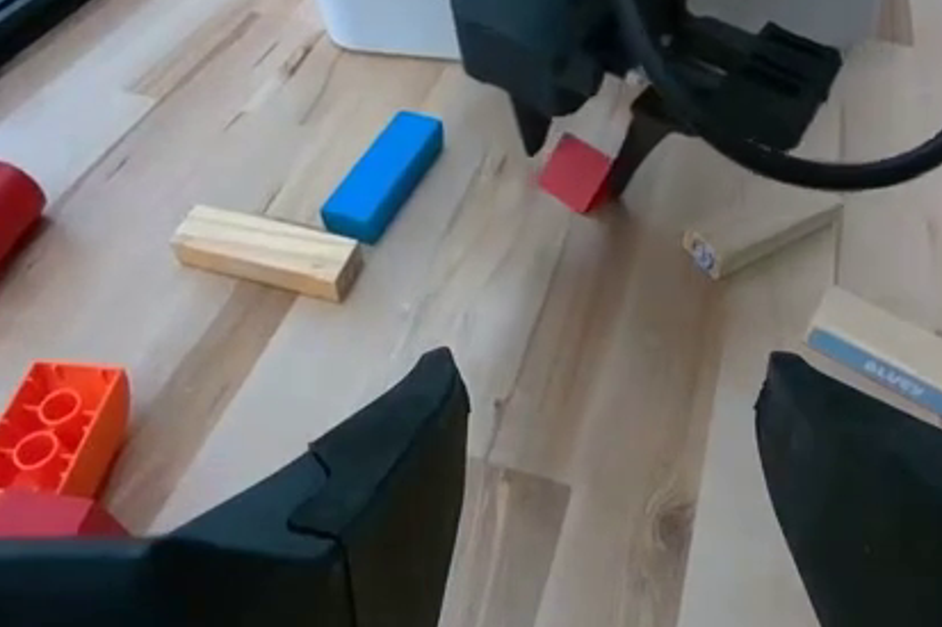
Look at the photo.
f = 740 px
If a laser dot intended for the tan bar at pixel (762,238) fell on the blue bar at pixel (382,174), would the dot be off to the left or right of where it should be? left
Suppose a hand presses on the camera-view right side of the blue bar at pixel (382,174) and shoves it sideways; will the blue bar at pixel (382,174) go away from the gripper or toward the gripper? away from the gripper
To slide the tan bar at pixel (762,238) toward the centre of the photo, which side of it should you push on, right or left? right
